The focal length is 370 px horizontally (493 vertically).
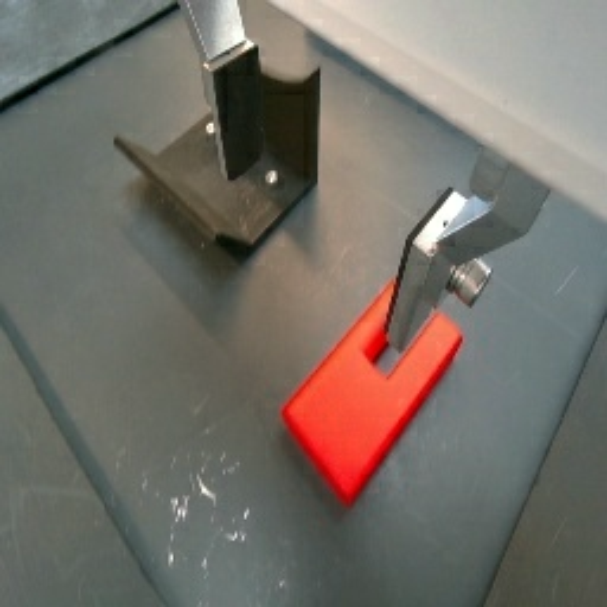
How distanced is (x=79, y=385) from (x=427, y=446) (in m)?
0.215

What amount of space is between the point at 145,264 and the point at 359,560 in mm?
207

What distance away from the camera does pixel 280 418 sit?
219 mm

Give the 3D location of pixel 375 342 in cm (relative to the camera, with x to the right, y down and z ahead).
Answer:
(4.7, 1.8, 22.2)

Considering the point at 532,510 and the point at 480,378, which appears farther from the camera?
the point at 480,378

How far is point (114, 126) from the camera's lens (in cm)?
35.0

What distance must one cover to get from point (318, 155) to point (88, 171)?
202mm

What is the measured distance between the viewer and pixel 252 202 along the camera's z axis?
289 mm

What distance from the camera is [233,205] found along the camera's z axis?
28.9cm

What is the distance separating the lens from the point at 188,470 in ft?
0.681

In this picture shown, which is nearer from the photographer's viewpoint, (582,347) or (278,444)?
(278,444)

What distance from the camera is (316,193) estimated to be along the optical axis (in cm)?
30.3

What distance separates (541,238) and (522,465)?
0.140m

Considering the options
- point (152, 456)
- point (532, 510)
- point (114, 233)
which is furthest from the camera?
point (114, 233)

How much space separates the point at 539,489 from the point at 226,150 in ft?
0.656

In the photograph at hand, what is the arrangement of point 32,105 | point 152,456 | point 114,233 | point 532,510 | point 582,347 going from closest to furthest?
1. point 532,510
2. point 152,456
3. point 582,347
4. point 114,233
5. point 32,105

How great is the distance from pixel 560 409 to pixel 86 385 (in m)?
0.290

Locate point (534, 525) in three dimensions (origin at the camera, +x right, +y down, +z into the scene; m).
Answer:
(0.116, 0.081, 0.178)

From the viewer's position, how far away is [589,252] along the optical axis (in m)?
0.268

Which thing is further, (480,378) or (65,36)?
(65,36)

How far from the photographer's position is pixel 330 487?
20.1cm

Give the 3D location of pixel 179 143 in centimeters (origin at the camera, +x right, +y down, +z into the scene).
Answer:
(-10.3, -10.6, 32.5)

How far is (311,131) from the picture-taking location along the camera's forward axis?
276 millimetres
